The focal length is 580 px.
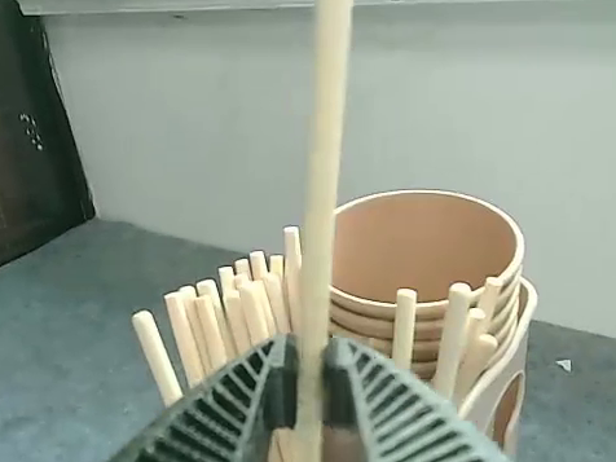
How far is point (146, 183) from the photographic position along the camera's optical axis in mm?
697

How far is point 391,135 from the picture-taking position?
1.529ft

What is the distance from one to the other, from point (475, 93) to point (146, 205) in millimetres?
444

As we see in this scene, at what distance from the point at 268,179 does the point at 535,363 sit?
0.300m

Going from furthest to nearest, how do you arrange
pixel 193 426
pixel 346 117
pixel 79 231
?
pixel 79 231, pixel 346 117, pixel 193 426

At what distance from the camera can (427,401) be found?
3.95 inches

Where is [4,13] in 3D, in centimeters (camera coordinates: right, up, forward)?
(-31.3, 22.5, 63.1)

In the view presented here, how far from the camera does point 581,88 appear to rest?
362mm

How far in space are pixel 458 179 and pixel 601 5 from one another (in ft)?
0.508

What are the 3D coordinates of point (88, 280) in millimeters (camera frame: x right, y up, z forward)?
(-190, -43, 525)

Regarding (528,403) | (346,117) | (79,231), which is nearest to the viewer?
(528,403)

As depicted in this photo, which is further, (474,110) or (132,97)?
(132,97)

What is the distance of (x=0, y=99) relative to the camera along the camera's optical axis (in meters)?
0.633

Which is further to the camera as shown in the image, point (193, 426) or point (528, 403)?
point (528, 403)

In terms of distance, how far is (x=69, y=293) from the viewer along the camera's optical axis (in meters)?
0.509

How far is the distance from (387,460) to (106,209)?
2.433 feet

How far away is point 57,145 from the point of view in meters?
0.699

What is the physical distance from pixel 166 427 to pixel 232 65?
0.480m

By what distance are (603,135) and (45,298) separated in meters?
0.445

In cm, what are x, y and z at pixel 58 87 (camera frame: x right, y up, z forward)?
(-28.6, 16.6, 69.9)

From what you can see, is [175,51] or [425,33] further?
[175,51]

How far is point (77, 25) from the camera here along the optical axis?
2.122 feet

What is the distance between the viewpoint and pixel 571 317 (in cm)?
43.6
